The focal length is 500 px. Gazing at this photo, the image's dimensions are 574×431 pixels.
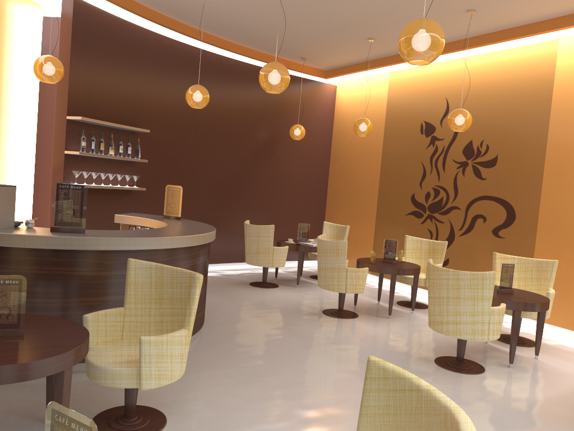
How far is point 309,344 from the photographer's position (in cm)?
518

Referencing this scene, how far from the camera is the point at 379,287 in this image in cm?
734

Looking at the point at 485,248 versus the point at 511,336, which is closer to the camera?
the point at 511,336

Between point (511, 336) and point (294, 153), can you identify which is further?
point (294, 153)

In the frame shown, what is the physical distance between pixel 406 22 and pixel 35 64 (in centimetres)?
472

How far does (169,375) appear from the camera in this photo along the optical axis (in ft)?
9.97

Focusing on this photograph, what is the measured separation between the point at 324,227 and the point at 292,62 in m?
3.22

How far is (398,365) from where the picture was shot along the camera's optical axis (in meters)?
4.78

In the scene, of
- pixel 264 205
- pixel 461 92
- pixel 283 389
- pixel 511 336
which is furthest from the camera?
pixel 264 205

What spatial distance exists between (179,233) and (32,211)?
4052 mm

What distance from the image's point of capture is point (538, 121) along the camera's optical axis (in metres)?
6.80

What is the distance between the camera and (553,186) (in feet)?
21.6

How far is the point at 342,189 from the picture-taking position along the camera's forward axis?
10158mm

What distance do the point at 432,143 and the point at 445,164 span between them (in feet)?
1.52

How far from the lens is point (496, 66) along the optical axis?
736 cm

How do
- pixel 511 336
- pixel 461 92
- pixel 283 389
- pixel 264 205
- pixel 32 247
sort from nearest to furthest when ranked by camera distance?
pixel 32 247, pixel 283 389, pixel 511 336, pixel 461 92, pixel 264 205

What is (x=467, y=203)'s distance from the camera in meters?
7.69

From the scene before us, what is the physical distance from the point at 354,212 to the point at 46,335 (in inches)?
298

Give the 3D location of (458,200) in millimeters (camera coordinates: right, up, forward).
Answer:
(2701, 234, 7816)

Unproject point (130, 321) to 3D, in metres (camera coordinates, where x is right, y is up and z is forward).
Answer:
(-1.10, -0.75, 3.50)

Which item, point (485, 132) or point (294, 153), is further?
point (294, 153)

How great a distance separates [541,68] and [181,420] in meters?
6.40

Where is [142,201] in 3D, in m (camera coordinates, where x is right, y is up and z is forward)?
(-2.26, 0.22, 7.77)
